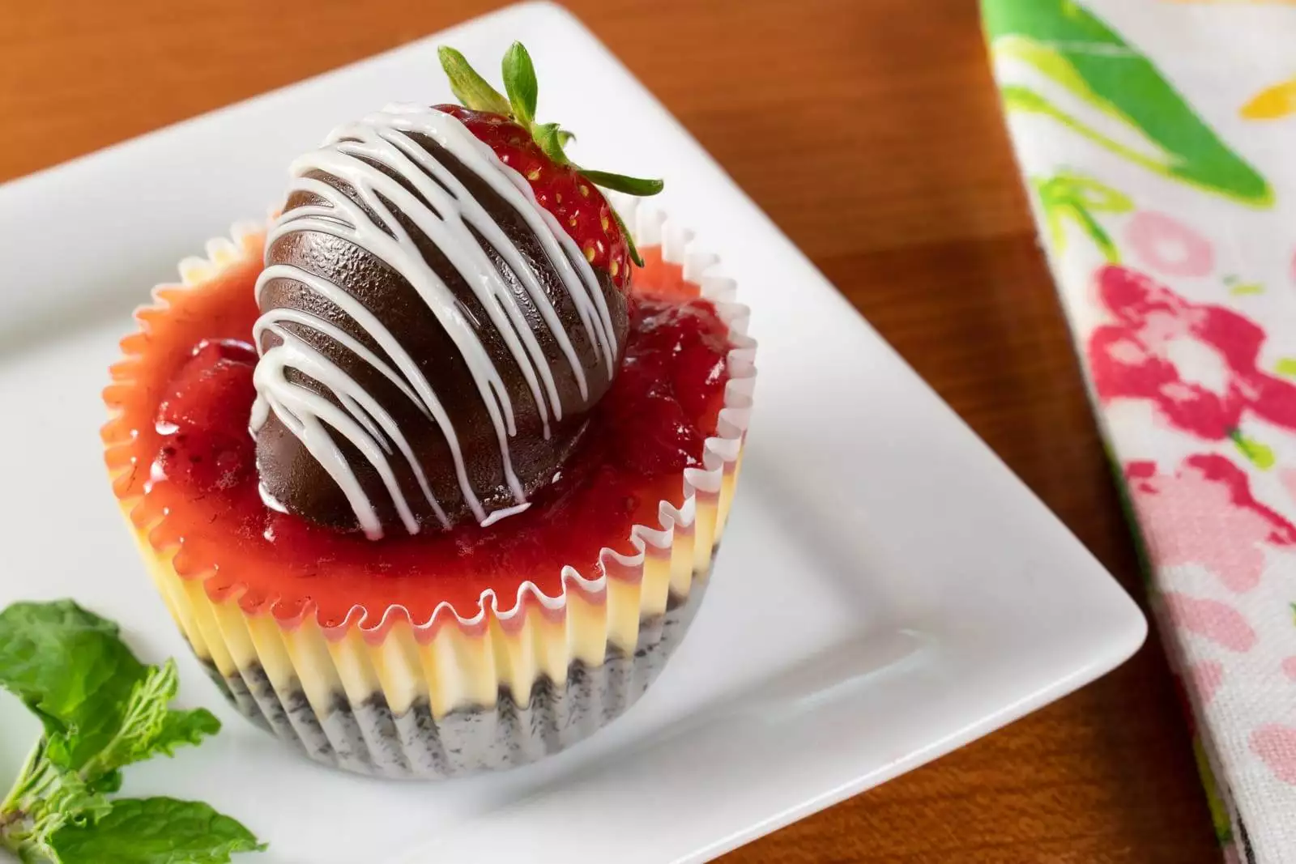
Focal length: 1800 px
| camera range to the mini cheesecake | 18.0 centimeters |
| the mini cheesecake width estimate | 6.5 centimeters |
